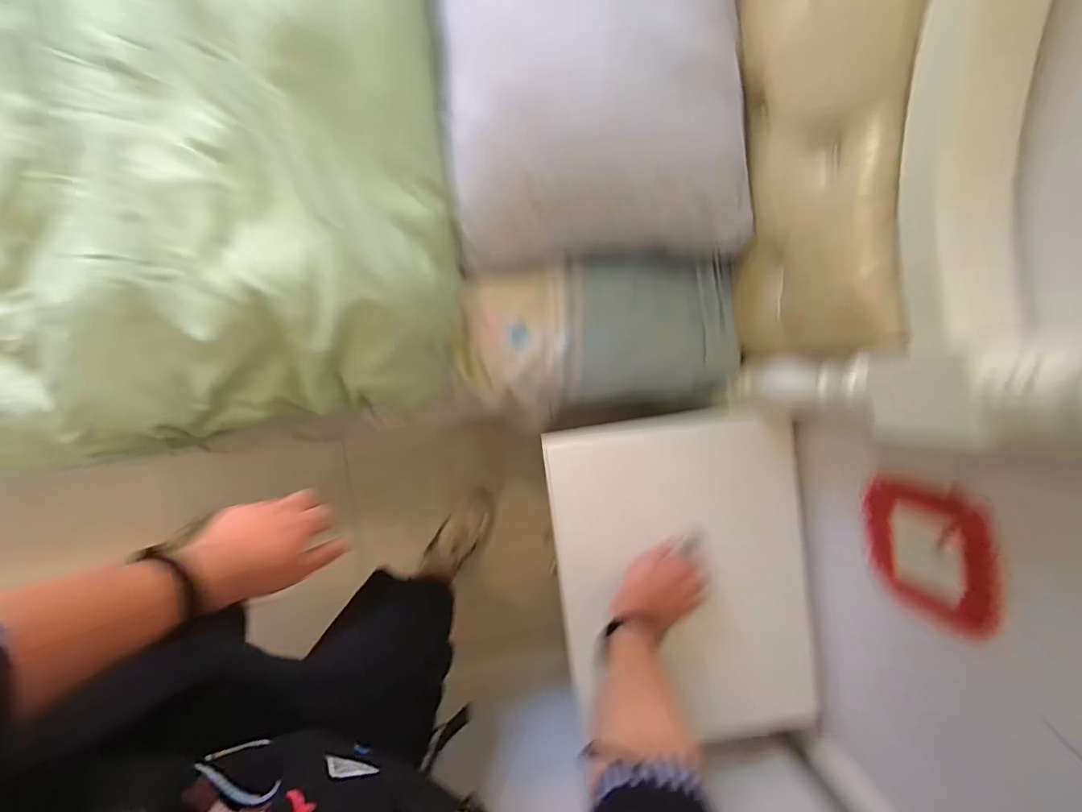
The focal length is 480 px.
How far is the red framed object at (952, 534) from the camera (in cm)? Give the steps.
Endpoints: (954, 488), (954, 633)
True size ≈ 17.4 cm
Size in the image = 633 - 488 = 145 px
Distance from the camera = focal length * true size / size in the image = 480 * 17.4 / 145 = 57.6 cm
